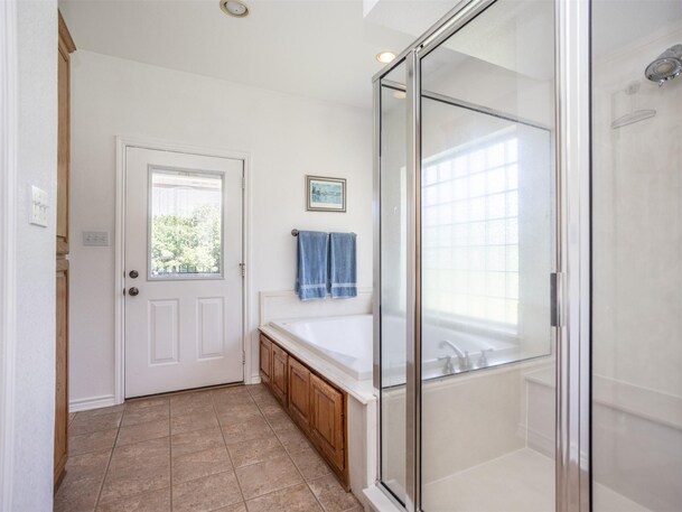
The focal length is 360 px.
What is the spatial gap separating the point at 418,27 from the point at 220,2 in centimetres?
122

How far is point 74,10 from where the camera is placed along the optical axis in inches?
86.0

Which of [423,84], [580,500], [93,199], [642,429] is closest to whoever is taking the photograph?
[580,500]

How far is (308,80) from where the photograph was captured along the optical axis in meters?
2.98

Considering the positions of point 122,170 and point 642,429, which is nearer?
point 642,429

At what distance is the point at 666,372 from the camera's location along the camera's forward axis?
1061 millimetres

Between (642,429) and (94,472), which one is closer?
(642,429)

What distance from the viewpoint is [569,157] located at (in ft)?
2.82

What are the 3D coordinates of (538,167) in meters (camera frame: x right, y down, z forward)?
(0.61, -0.27, 1.12)

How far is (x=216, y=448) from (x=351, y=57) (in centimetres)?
270

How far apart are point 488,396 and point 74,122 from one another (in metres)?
3.08

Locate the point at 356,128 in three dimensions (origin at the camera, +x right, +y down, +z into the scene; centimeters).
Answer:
(15, -123, 351)

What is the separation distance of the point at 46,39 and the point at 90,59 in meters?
1.89

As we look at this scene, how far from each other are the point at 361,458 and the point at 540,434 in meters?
0.72

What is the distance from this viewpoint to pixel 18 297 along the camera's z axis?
0.93 m

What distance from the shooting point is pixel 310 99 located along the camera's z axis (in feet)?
10.9

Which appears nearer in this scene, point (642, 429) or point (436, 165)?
point (642, 429)

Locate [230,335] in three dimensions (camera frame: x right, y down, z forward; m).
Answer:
(-0.92, 0.66, 3.02)

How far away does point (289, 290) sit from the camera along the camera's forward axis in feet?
10.6

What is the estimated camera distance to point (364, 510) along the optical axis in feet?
5.05

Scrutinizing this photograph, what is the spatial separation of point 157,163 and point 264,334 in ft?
5.12

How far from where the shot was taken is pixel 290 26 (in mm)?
2295

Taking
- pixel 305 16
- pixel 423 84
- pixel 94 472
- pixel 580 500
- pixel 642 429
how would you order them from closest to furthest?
1. pixel 580 500
2. pixel 642 429
3. pixel 423 84
4. pixel 94 472
5. pixel 305 16
